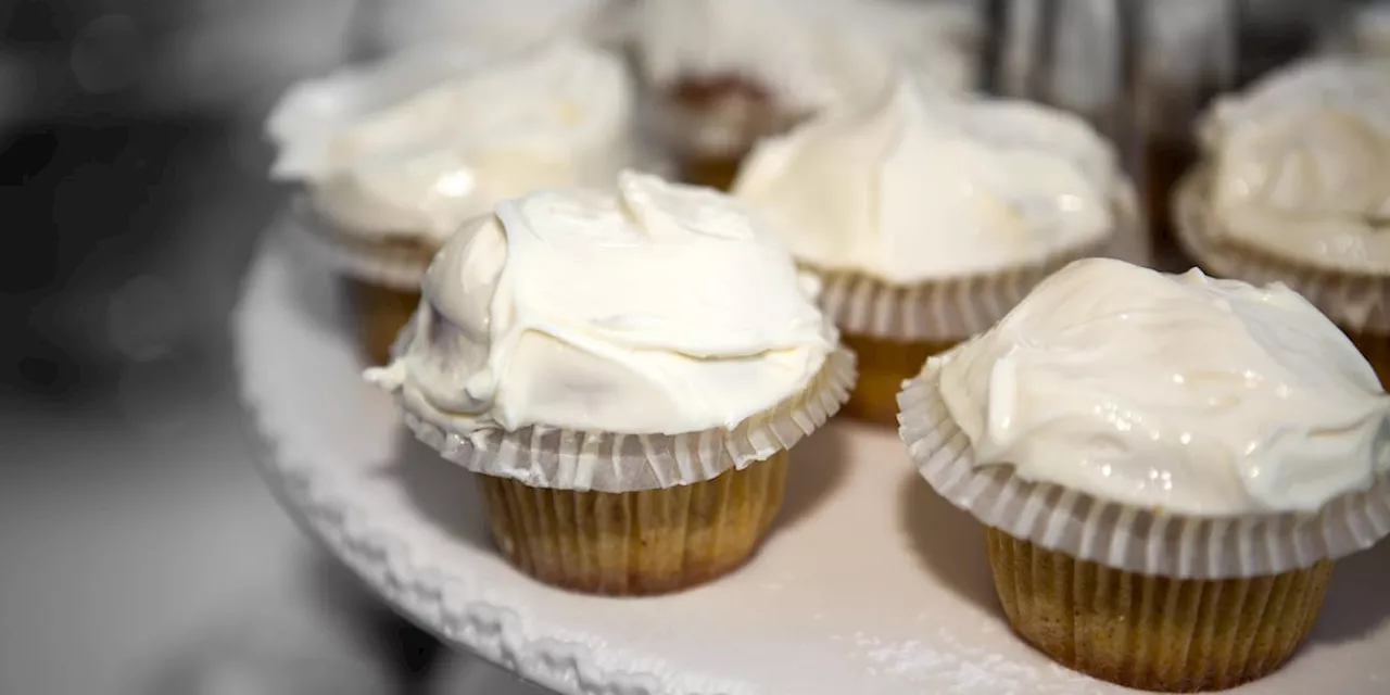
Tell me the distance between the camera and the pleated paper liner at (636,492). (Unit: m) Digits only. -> 0.313
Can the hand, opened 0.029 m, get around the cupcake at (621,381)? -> No
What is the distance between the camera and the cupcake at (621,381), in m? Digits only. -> 0.300
